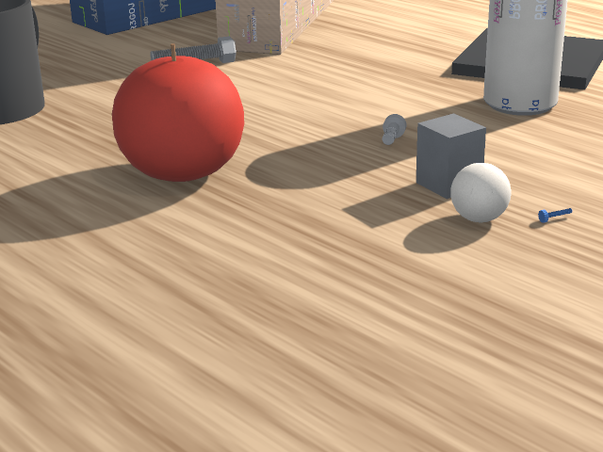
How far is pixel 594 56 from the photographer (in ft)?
2.702

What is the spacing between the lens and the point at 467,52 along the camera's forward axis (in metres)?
0.840

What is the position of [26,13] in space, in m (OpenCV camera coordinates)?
(-0.192, -0.148, 0.731)

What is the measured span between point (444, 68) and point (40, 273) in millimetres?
412

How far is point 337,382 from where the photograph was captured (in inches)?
17.79

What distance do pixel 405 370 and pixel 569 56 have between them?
1.477 feet

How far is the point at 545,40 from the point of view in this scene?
71.0 cm

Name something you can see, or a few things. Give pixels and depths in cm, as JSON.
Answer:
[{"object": "ball", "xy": [480, 192], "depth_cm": 56.7}, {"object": "bolt", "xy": [546, 216], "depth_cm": 58.1}]

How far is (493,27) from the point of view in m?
0.722

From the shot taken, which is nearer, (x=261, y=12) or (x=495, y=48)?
(x=495, y=48)

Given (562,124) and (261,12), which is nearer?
(562,124)

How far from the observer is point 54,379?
0.459m

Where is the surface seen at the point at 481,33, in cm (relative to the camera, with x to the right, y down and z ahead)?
(15.4, -16.4, 88.7)

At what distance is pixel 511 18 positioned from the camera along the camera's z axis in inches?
27.81

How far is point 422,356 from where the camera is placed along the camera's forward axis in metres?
0.469

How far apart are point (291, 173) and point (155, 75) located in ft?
0.346

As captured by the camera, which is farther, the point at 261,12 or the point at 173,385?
the point at 261,12

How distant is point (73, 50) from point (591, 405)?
1.982ft
